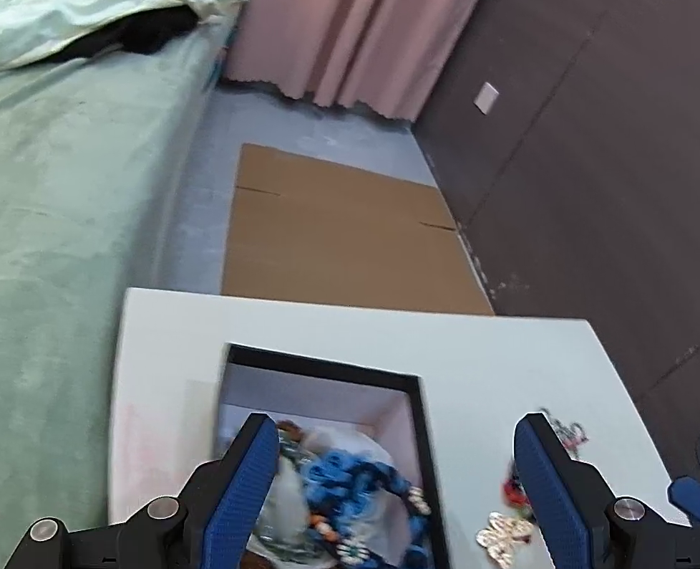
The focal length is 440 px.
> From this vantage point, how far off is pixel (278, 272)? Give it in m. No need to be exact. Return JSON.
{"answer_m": 0.97}
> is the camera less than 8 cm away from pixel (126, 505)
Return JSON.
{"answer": false}
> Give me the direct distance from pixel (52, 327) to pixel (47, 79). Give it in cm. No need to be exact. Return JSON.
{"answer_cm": 38}
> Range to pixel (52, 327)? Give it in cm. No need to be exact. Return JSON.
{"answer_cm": 23}
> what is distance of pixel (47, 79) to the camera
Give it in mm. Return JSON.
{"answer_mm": 408}
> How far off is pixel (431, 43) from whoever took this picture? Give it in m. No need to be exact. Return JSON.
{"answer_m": 1.41}
